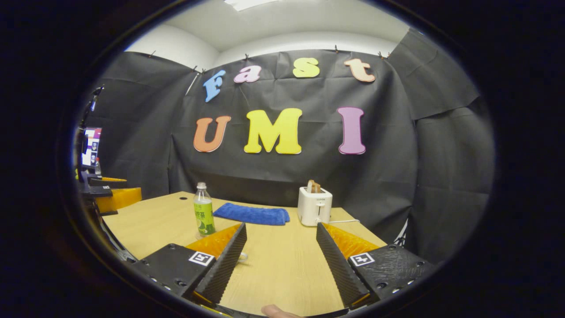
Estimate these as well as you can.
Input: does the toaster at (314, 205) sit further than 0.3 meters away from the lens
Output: Yep
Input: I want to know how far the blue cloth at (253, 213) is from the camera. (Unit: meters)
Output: 0.704 meters
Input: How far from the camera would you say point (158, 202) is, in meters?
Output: 0.670 meters
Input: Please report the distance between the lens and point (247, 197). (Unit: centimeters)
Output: 90.5 centimeters
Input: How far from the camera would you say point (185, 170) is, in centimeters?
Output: 99.5 centimeters
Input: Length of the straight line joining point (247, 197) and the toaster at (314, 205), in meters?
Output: 0.492 meters
